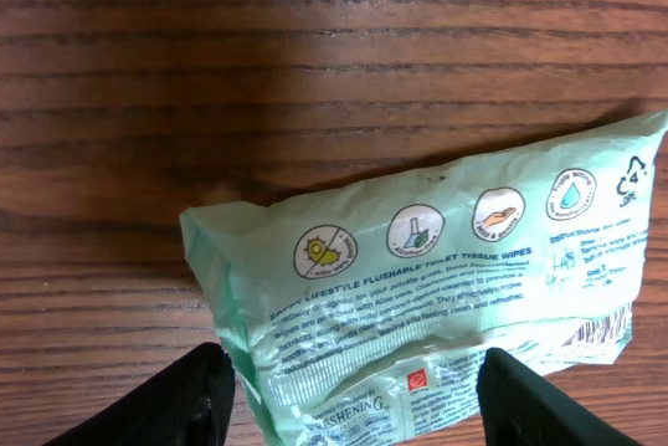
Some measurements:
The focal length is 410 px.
remaining gripper advance to the pale green packet: 0.5 centimetres
Wrist-cam up/down from the tool axis toward the pale green packet: up
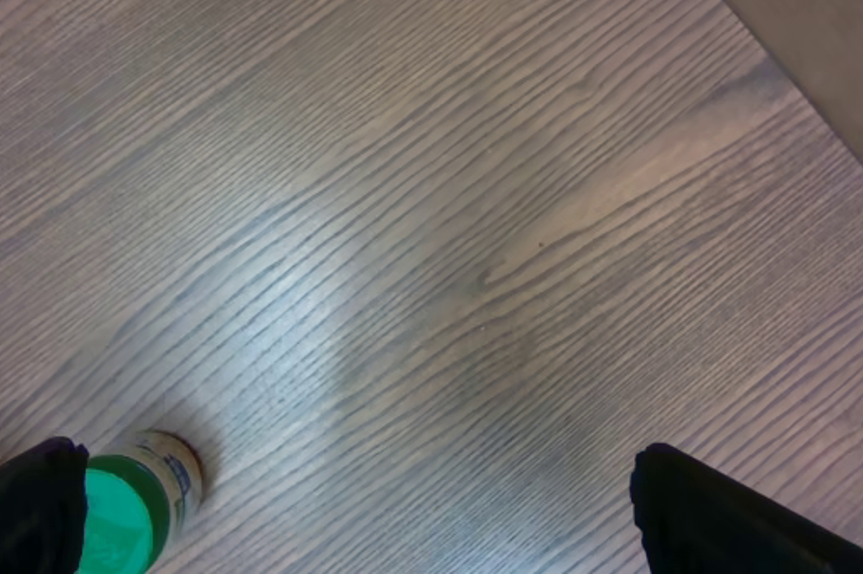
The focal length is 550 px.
remaining gripper advance to the green-lidded jar: 13.5 centimetres
Wrist-cam up/down from the tool axis toward the green-lidded jar: down
